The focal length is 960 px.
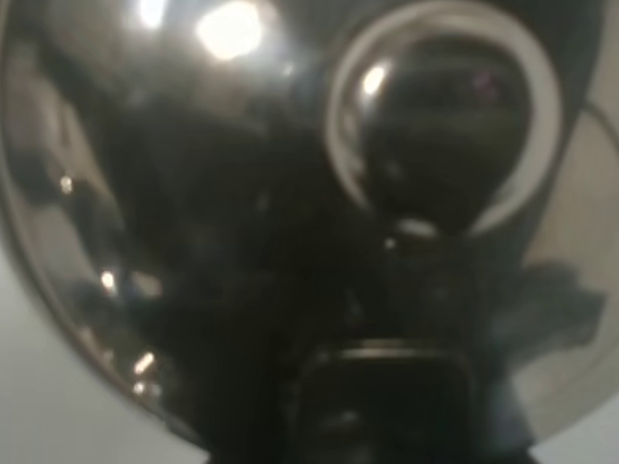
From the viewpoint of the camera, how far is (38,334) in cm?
31.6

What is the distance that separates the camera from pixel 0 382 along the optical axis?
0.317 meters

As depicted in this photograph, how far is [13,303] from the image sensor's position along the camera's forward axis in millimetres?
304

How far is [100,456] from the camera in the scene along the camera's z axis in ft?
1.188
